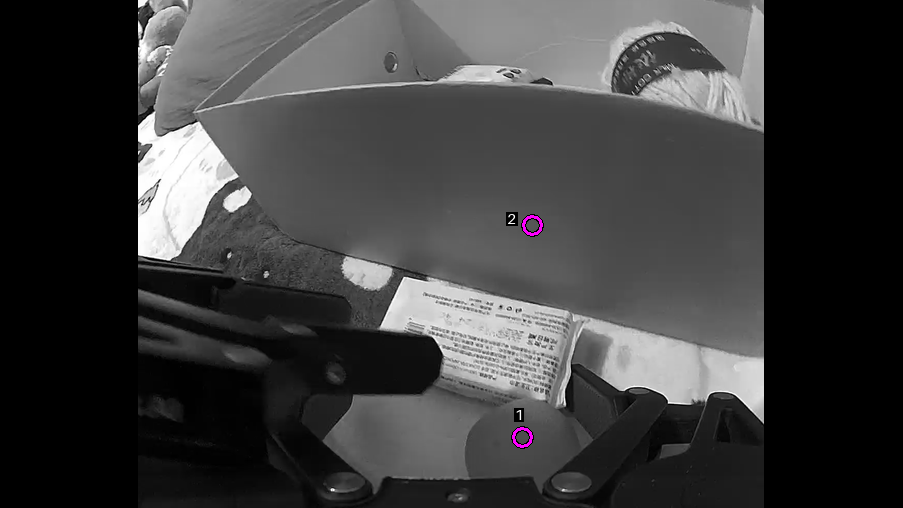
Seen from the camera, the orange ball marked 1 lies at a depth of 11 centimetres.
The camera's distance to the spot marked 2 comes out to 13 centimetres.
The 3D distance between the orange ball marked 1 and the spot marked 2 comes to 7 centimetres.
